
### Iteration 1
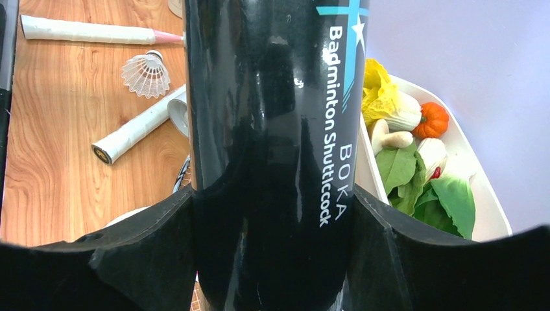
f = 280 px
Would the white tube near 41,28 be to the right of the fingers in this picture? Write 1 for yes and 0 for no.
0
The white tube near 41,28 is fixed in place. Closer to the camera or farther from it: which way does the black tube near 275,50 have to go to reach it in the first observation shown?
farther

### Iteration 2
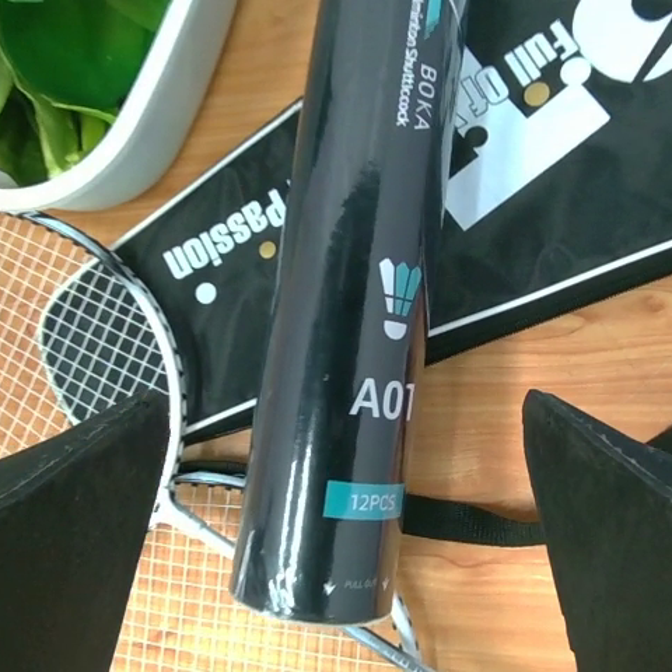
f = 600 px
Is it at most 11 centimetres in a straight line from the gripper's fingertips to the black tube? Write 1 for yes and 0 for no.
1
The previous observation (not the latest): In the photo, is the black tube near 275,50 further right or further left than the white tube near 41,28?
right
